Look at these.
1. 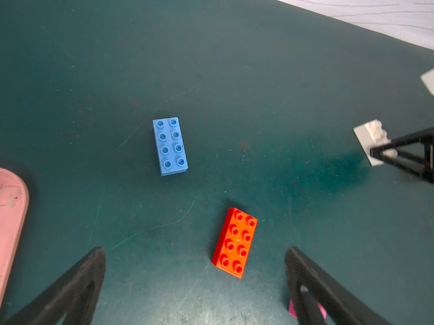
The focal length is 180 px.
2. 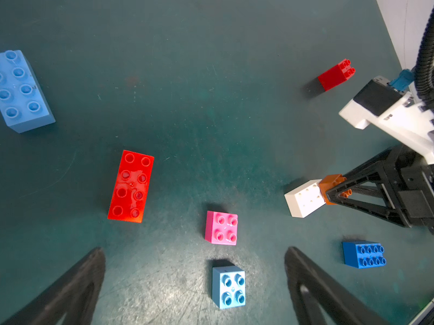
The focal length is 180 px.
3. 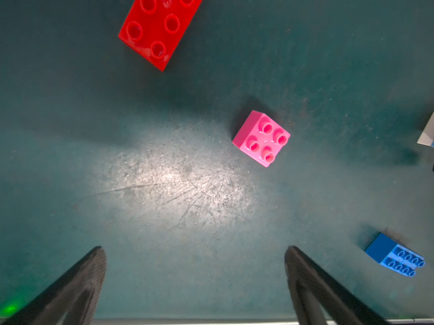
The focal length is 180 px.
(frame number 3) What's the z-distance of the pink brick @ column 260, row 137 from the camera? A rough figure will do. 6 in
